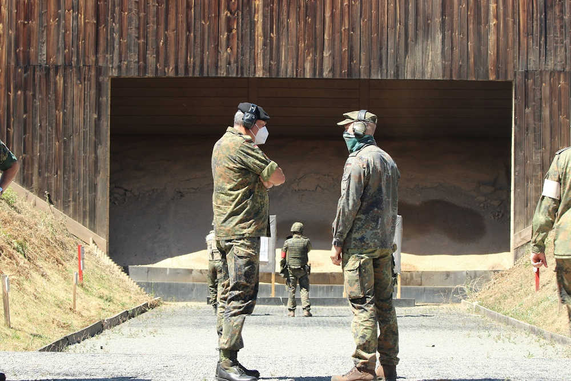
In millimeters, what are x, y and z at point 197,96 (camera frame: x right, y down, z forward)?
(-2886, -3102, 27109)

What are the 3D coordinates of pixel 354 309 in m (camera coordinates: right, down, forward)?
(0.54, 0.93, 6.45)

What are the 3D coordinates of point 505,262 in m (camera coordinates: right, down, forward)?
(5.89, 1.93, 22.09)

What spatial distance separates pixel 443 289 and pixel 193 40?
8.61m

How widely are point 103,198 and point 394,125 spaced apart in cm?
1178

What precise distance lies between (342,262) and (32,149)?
15015 millimetres

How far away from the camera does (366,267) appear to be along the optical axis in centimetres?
648

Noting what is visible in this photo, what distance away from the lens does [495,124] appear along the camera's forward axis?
28.1 metres

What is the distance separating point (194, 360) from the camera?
7660 mm

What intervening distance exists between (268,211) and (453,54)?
14755 mm

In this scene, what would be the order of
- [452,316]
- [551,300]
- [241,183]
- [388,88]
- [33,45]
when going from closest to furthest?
[241,183] < [551,300] < [452,316] < [33,45] < [388,88]

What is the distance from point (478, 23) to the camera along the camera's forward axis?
20.5 metres

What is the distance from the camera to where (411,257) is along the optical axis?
22.8 m

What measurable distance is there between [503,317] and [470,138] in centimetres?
1516

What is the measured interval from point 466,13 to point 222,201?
15.4m

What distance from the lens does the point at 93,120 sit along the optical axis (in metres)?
20.2

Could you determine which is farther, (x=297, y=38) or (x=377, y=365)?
(x=297, y=38)

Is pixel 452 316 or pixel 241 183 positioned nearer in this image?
pixel 241 183

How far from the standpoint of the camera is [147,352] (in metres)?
10.1

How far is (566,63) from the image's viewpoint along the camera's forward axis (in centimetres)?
2042

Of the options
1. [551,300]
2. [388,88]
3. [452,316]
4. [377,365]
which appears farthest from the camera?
[388,88]

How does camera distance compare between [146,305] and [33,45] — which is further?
[33,45]

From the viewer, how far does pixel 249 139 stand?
672cm
